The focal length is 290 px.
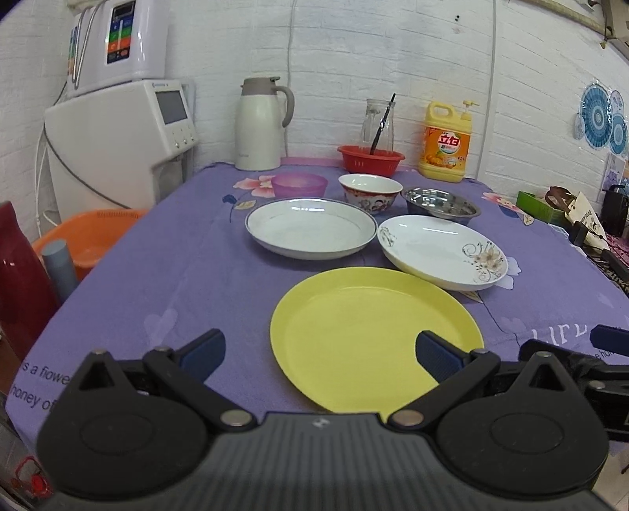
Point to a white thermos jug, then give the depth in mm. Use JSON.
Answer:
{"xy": [258, 126], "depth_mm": 679}

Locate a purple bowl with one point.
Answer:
(298,184)

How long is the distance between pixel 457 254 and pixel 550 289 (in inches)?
6.14

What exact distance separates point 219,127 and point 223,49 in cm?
25.4

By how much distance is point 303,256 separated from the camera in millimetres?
323

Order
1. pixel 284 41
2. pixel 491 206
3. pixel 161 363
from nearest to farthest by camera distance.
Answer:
1. pixel 161 363
2. pixel 491 206
3. pixel 284 41

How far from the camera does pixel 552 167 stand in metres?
0.89

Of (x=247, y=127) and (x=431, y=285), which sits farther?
(x=247, y=127)

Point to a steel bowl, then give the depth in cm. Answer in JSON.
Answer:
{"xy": [441, 201], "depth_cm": 49.7}

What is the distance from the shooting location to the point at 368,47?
2.264 feet

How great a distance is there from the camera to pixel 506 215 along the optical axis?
0.57 metres

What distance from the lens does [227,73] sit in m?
0.70

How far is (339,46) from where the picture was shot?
68.6cm

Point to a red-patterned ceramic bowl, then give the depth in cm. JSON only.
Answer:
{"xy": [370, 192], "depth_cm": 44.9}

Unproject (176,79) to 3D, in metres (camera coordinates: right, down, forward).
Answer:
(-0.454, -0.558, 0.687)

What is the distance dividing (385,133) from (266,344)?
624 mm

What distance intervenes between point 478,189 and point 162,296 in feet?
2.76

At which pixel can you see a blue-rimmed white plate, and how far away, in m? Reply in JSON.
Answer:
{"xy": [310, 228], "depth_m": 0.415}

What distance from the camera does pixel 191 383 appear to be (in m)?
0.07

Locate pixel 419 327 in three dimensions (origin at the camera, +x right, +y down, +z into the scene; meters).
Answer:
(0.088, 0.061, 0.259)

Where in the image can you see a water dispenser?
[118, 149]

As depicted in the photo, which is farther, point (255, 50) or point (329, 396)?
point (255, 50)

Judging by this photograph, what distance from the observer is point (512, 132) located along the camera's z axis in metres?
0.82
